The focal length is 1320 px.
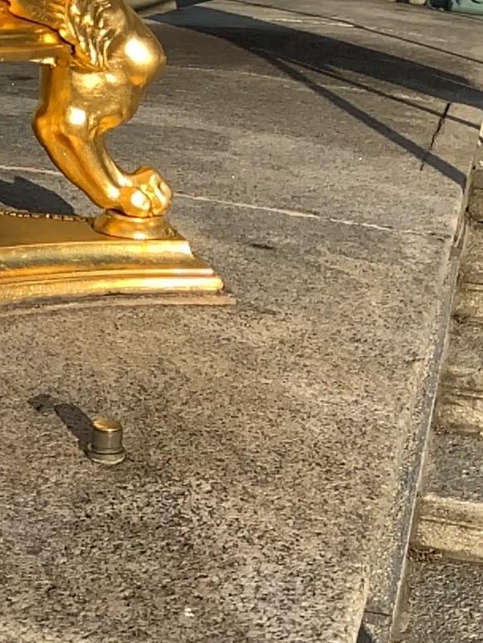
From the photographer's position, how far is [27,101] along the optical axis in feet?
9.24

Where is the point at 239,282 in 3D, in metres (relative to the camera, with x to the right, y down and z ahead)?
(0.00, -0.05, 1.85)

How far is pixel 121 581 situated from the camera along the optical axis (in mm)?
1029

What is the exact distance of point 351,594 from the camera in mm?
1063

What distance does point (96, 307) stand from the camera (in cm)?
167

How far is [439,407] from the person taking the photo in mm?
2655

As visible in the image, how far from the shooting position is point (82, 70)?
5.54ft

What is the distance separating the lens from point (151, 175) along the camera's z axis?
7.81 feet

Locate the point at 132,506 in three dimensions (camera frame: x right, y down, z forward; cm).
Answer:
(-9, 16, 115)

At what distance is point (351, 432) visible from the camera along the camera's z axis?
1352 millimetres

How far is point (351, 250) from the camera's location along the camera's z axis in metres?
2.08
